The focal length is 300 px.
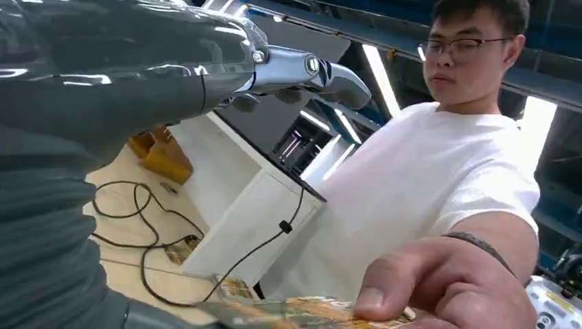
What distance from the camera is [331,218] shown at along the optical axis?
672mm

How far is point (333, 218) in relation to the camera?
0.669 m

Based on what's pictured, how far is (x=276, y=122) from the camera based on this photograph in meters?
0.551

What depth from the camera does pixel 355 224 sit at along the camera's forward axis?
0.629 meters

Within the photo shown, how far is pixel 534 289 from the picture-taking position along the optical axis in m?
1.526

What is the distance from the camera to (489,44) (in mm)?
516

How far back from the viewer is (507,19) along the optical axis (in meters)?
0.499

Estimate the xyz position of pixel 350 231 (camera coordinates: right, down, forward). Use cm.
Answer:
(11.7, 14.0, 62.9)

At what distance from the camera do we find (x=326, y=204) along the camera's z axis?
2.310 feet

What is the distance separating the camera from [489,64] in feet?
1.754
